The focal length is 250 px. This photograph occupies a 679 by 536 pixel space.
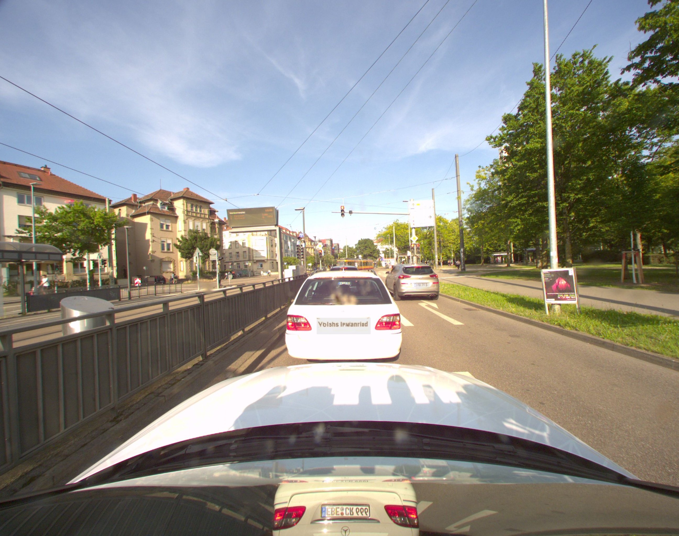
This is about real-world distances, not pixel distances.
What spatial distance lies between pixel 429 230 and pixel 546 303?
4411 cm

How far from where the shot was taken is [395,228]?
227ft

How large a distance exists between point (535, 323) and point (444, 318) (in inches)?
82.5

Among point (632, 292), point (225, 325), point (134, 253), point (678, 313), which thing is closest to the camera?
point (225, 325)

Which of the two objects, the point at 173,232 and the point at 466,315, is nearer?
the point at 466,315

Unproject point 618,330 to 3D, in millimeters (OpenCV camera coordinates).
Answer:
(5325, 1219, 4929)

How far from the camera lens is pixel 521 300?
27.9 feet

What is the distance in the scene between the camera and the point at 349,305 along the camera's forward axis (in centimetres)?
349

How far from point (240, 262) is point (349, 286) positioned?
3113 inches

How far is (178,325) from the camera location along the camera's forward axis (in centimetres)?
321

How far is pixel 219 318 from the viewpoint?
167 inches

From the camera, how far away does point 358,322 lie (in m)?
3.65

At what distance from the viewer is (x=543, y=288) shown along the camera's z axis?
262 inches

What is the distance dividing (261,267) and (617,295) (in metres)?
75.8

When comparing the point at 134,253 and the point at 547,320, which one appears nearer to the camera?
the point at 547,320

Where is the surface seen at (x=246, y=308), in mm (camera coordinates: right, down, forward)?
(-2071, 879, 5378)

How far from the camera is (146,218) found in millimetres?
44060

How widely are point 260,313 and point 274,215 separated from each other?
3761 millimetres

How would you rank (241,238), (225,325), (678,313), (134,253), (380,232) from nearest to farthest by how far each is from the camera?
(225,325) → (678,313) → (134,253) → (380,232) → (241,238)

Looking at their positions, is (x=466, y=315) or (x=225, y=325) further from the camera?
(x=466, y=315)

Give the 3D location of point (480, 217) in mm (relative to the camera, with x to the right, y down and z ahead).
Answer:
(12317, -4394, 22969)

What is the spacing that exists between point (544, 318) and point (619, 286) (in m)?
6.87

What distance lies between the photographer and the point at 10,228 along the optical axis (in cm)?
3025
